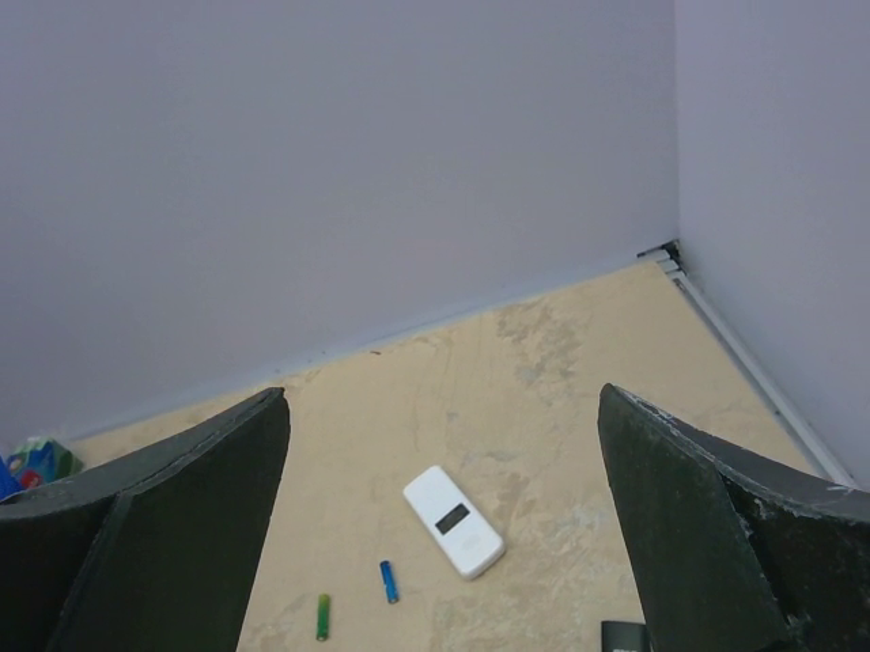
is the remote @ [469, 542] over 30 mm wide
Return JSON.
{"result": true}
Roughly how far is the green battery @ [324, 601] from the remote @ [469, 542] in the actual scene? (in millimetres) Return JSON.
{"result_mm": 166}
